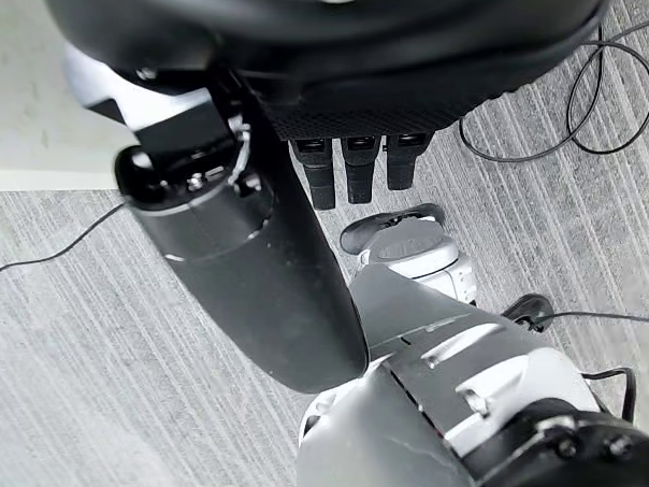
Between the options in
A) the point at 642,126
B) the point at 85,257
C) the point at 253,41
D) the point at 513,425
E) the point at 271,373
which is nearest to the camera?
the point at 253,41

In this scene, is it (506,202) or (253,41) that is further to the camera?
(506,202)

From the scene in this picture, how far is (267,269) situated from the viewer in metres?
0.072

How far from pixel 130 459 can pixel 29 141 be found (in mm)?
868

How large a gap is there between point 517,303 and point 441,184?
0.286m

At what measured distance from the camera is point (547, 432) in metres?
0.130

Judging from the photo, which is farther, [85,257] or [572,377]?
[85,257]

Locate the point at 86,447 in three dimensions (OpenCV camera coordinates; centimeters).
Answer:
(-67.4, 57.9, 92.2)

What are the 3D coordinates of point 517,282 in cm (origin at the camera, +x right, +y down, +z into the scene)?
(38.3, 7.6, 63.8)

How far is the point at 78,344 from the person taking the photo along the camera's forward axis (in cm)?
85.2

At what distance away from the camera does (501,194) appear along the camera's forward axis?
0.615 metres

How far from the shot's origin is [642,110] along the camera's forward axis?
1.820 ft

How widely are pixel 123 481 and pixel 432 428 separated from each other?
114.9 cm

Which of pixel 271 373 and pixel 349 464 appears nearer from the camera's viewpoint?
pixel 271 373

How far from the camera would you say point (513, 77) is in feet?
0.184

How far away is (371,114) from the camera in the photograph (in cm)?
6.8

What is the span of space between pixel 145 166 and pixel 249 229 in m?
0.022

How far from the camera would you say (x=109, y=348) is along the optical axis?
0.835 meters

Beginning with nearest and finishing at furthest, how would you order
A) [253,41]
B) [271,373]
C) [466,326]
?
[253,41] < [271,373] < [466,326]

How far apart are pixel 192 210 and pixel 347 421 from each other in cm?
16.4

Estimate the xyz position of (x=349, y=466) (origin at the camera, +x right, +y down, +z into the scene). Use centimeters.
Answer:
(1.3, 11.3, 16.3)

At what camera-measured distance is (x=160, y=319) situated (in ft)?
2.584

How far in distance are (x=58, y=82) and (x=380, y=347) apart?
0.646 m
